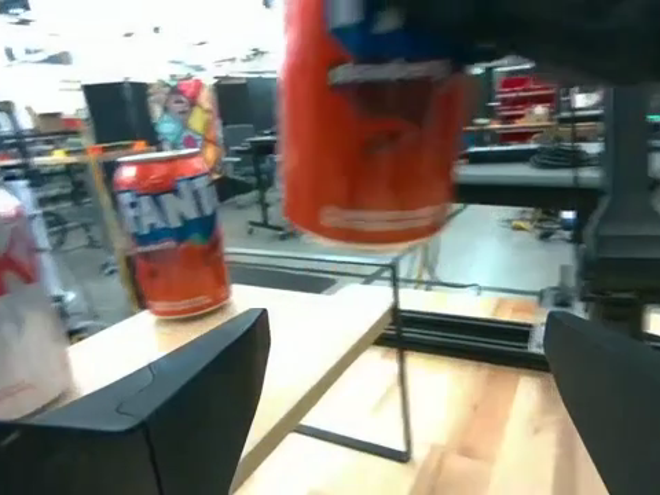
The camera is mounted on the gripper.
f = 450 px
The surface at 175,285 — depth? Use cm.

33.3 centimeters

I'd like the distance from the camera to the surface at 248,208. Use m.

5.508 meters

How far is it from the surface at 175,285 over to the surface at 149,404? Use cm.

28.3 centimeters

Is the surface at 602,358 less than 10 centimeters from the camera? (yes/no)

Yes

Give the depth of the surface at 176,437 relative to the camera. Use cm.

6.7 centimeters

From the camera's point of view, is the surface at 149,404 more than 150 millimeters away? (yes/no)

No

